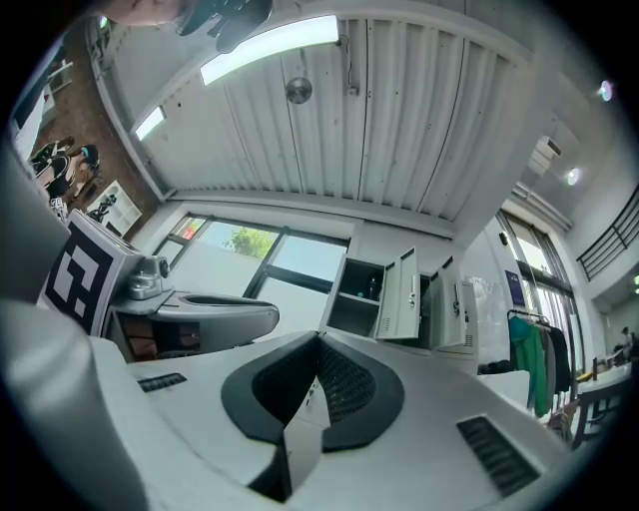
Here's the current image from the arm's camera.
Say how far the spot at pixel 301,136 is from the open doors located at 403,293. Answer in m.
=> approx. 1.642 m
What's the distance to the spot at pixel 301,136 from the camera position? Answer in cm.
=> approx. 129.0 cm
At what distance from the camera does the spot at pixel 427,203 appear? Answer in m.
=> approx. 1.421 m
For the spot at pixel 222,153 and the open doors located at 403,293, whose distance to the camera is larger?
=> the spot at pixel 222,153
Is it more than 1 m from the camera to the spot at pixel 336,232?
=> yes
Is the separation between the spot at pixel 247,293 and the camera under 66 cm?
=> no
